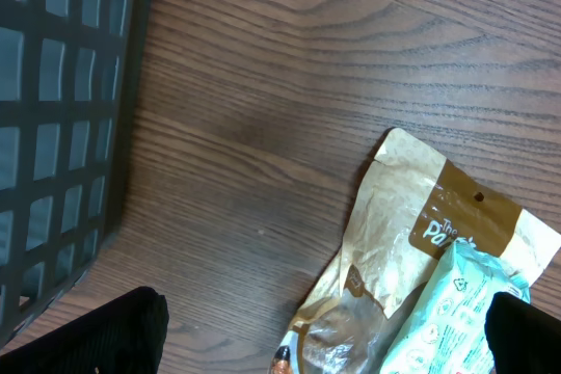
Sorting the image centre and the shiny crinkled plastic wrapper @ 423,207 by x ascending, which comes first, the centre or the object?
1. the centre
2. the object

1

Panning which way, right or left, would bring the shiny crinkled plastic wrapper @ 423,207 through the centre of the view before it exits?
1. left
2. right

2

